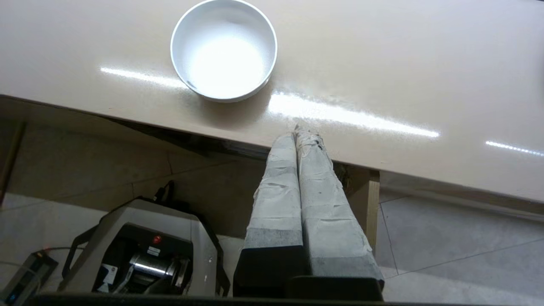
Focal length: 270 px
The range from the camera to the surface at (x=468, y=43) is 391 millimetres.
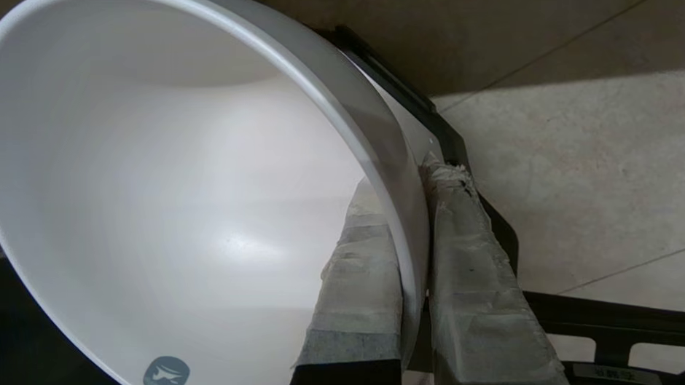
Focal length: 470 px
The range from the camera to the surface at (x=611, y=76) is 592 millimetres.
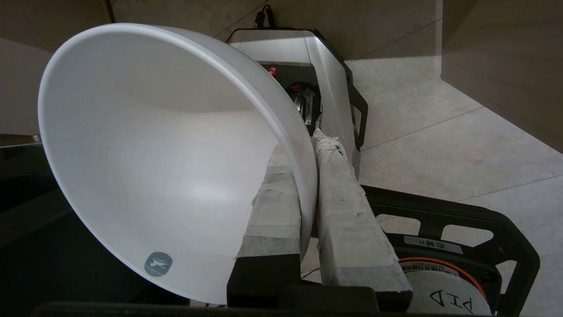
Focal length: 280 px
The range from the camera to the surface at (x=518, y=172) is 1058 millimetres.
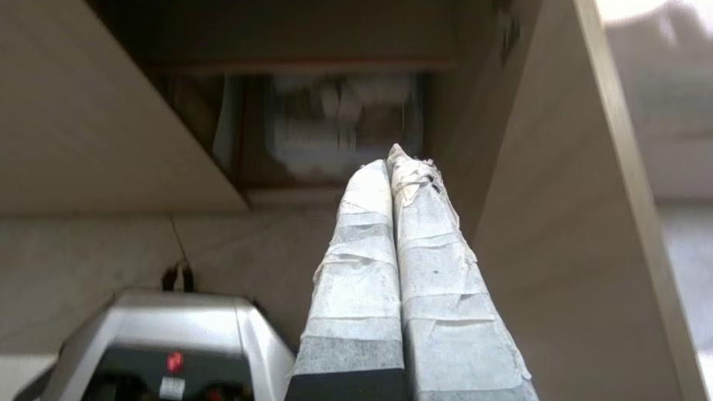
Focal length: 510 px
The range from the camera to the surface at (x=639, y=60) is 712 millimetres.
